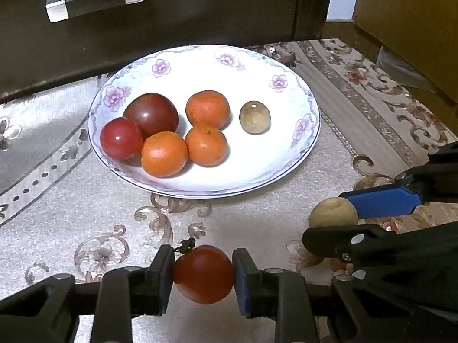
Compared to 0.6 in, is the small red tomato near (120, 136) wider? yes
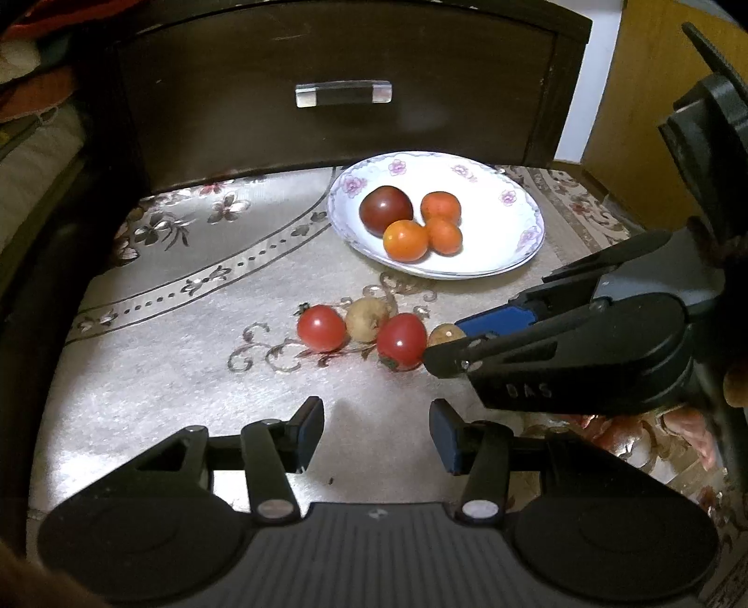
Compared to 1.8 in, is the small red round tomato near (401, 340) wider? no
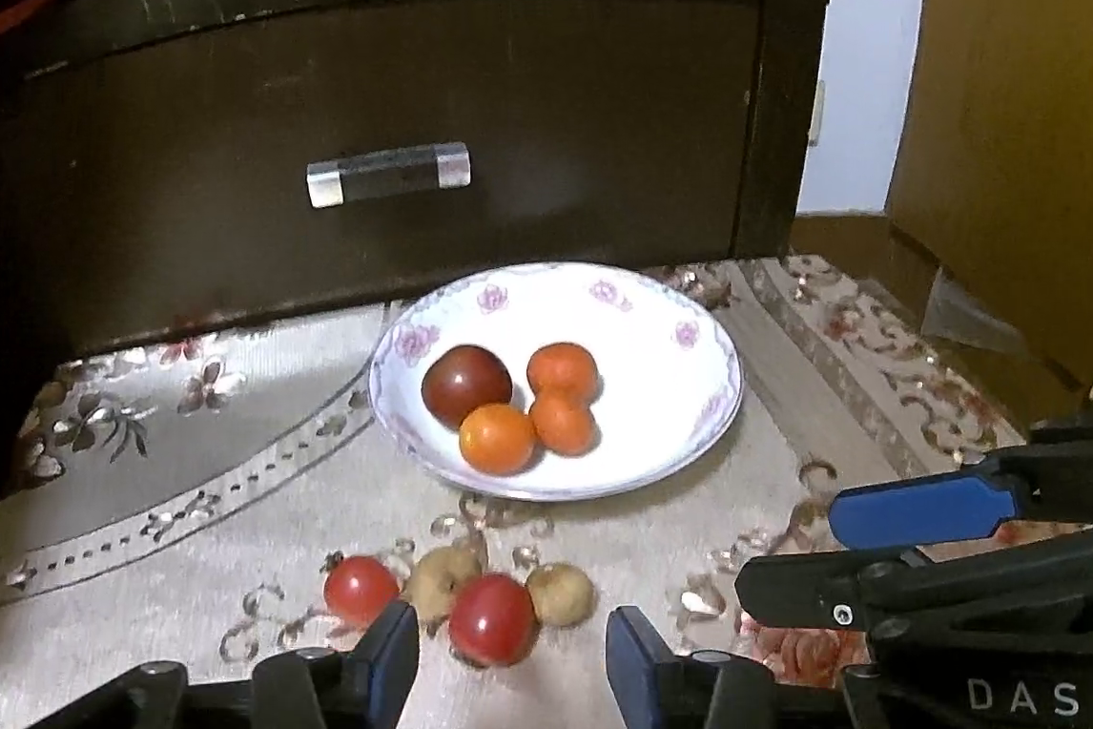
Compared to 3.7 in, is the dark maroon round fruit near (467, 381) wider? no
